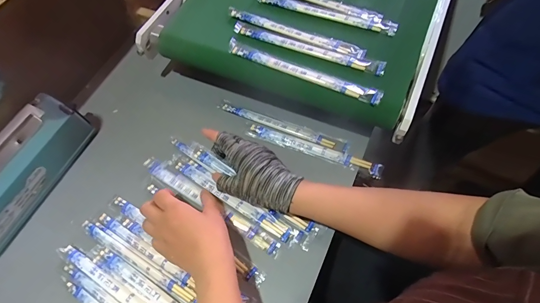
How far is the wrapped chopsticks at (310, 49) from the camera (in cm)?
45.0
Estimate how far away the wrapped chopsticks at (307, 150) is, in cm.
47.8
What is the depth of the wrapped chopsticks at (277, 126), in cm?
50.3
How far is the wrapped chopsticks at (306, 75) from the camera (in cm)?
43.5
